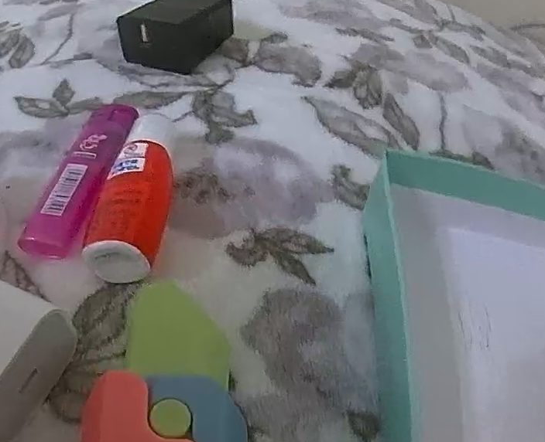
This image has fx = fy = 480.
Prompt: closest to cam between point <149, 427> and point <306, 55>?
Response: Point <149, 427>

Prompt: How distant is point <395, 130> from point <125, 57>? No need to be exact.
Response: 15 cm

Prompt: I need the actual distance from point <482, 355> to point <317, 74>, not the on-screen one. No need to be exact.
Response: 17 cm

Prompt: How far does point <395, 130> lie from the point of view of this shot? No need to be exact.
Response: 23 cm

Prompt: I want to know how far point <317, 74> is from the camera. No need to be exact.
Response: 25 cm

